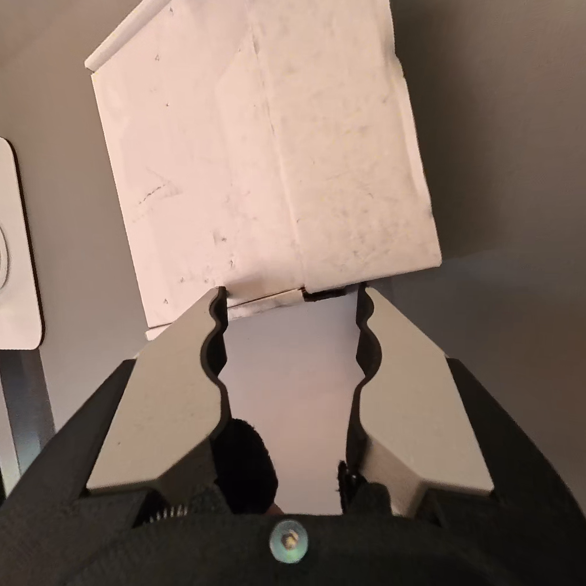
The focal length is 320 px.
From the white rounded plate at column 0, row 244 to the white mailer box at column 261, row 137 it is 0.382 metres.
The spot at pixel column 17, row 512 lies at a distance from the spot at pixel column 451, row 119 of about 0.194 metres.
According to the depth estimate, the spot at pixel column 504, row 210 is 0.142 metres from the camera.
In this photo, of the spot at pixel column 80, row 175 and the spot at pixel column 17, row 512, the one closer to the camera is the spot at pixel column 17, row 512.
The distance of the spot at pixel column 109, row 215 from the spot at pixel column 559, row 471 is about 0.337 metres.
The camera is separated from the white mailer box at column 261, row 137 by 0.139 metres.
